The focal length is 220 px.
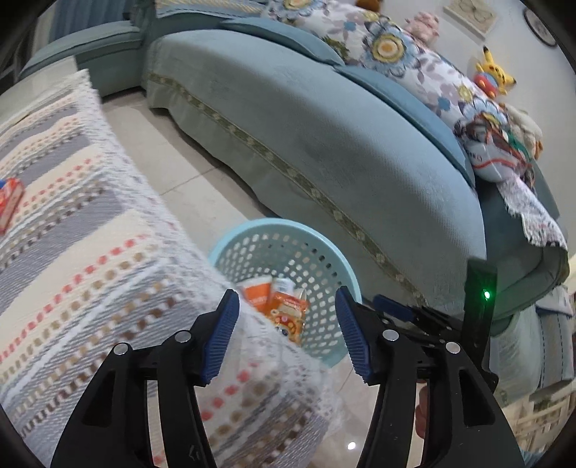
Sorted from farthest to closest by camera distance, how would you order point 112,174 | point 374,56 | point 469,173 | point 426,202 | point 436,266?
point 374,56
point 469,173
point 436,266
point 426,202
point 112,174

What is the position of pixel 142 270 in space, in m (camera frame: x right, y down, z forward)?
(-0.100, 0.022, 0.126)

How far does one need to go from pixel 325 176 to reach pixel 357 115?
0.594 ft

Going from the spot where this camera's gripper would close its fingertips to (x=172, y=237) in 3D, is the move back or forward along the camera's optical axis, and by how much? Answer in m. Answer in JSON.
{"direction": "forward", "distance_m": 0.023}

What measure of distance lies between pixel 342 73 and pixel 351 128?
0.430m

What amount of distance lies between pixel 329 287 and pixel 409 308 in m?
0.223

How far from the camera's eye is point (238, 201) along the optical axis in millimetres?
721

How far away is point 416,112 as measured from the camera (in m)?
0.605

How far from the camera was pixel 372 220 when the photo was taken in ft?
1.726

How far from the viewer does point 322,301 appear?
45.7cm

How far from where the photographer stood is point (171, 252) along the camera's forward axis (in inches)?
5.72

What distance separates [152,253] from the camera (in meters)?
0.136

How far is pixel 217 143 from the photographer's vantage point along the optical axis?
67.9 centimetres

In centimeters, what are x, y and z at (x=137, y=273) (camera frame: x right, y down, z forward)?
(-10.2, 2.4, 12.3)

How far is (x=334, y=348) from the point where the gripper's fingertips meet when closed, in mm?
264

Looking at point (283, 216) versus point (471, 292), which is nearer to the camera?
point (471, 292)

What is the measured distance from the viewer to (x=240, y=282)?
486 mm

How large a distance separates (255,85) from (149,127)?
1.934 ft

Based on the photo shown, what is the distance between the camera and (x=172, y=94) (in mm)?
672

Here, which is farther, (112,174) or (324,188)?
(324,188)

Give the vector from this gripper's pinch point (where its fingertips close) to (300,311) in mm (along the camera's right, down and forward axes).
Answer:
(25, 121, 329)

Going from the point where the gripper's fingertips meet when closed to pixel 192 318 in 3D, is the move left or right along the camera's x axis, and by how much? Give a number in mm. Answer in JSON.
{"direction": "left", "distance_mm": 61}

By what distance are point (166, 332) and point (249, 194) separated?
680 mm

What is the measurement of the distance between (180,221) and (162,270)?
0.523 meters

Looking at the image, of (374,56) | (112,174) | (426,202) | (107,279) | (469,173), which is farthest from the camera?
(374,56)

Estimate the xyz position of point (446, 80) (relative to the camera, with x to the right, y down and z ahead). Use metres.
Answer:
(0.673, -0.678, 0.574)

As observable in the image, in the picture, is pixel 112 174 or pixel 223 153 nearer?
pixel 112 174
